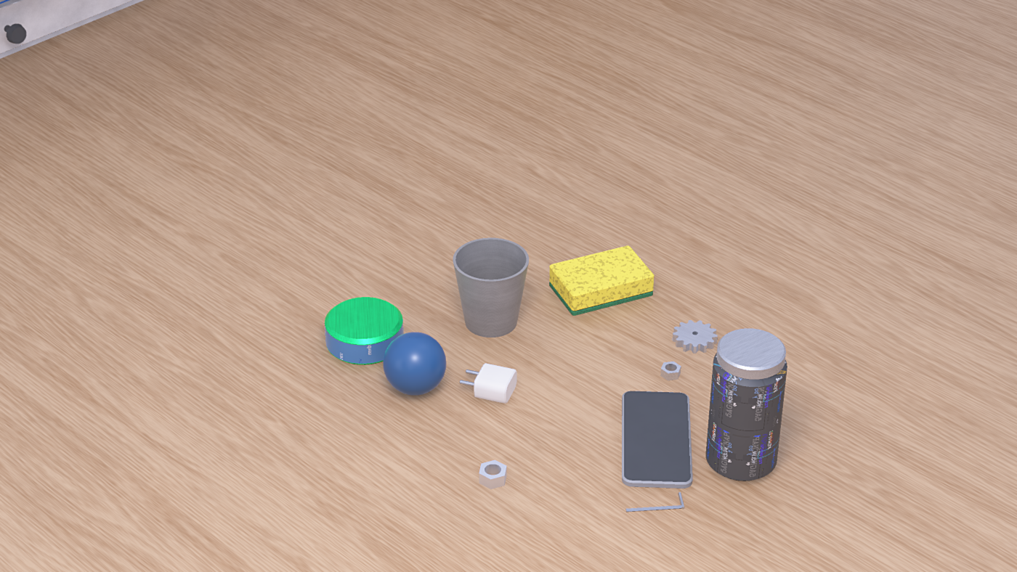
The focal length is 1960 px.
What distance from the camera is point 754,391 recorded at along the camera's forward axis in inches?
74.48

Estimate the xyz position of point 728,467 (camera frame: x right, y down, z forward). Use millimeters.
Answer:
(219, 181, 1954)

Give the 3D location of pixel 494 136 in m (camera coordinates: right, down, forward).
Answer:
(-0.018, -0.190, 2.502)

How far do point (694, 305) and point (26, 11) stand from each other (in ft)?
3.416

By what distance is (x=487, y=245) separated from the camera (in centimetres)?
216.7

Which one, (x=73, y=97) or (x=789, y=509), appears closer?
(x=789, y=509)

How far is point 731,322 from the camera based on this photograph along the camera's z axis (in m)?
2.182

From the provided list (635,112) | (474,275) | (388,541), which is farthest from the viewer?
(635,112)

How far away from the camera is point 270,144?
248.6cm

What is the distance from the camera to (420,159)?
2458 mm

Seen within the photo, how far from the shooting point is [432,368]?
203.9cm

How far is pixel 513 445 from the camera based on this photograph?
2010 millimetres

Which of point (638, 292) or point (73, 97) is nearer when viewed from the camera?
point (638, 292)

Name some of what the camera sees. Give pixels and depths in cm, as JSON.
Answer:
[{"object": "nut", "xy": [494, 470], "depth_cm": 197.0}, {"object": "phone", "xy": [656, 440], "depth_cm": 200.5}]

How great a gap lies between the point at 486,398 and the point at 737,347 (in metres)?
0.297

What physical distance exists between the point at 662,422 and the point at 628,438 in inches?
1.73

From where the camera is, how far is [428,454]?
1.998 m

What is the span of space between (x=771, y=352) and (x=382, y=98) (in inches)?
33.77
